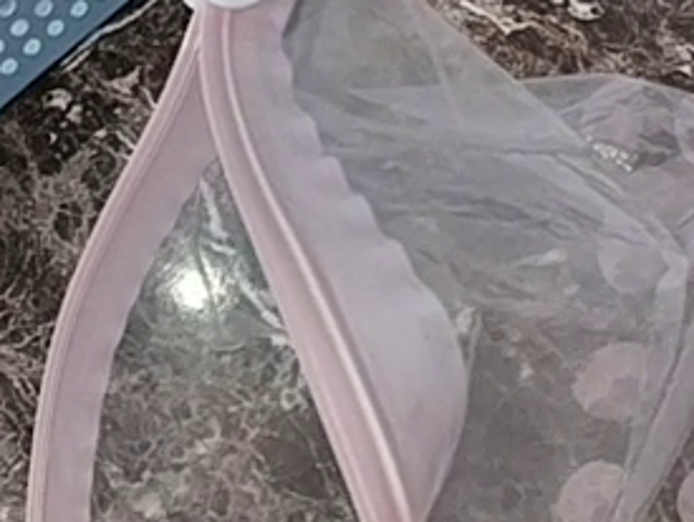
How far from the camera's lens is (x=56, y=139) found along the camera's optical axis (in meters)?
0.39

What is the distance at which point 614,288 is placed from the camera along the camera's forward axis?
0.32 meters

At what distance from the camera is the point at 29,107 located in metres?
0.40

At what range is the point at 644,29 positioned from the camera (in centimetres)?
37.1

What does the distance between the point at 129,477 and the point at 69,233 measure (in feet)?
0.37

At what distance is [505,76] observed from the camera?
0.37 metres

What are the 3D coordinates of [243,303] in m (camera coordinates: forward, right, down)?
(0.346, -0.041, 0.017)

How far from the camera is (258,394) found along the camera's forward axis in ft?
1.08

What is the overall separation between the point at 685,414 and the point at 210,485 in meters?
0.18

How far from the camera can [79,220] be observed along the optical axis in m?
0.37

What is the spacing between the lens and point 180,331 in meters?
0.34

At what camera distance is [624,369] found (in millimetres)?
308

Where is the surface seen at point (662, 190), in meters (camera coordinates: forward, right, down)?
(0.333, 0.127, -0.026)

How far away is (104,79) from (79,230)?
82mm

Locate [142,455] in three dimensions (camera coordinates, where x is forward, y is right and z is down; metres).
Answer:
(0.325, -0.079, 0.076)
